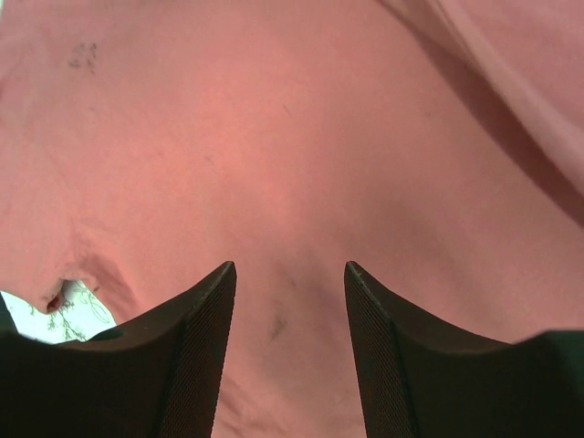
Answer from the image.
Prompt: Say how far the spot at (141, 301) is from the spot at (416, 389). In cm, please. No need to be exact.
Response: 23 centimeters

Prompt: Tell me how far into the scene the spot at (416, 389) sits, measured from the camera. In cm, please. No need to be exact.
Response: 6 centimeters

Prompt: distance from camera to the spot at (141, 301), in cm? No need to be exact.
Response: 25 centimeters

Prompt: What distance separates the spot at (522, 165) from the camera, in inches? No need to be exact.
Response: 7 inches

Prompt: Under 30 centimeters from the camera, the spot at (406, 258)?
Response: Yep

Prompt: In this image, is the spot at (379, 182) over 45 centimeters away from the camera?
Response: Nope

